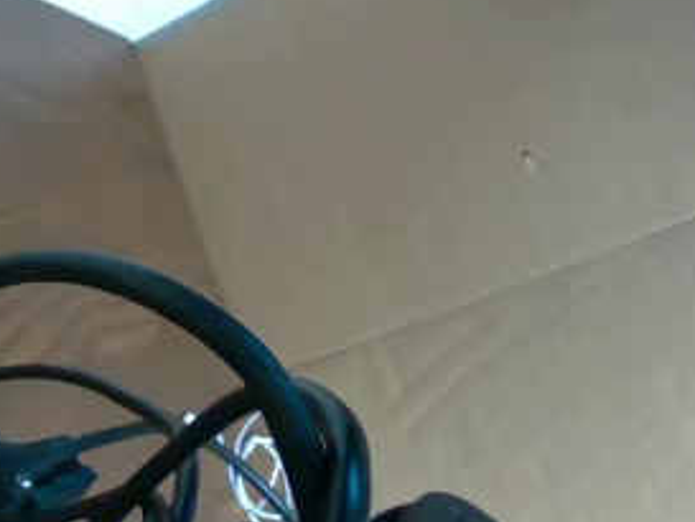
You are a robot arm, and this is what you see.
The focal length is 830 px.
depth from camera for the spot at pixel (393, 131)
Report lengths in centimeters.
Roughly 86.5 cm

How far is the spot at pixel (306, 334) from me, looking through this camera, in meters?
Roughly 0.901 m

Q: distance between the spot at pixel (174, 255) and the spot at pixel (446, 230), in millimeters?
Roughly 282 mm

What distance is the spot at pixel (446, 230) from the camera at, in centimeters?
Roughly 85.5 cm

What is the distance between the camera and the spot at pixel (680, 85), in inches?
Roughly 31.0 in

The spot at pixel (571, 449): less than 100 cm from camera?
Yes

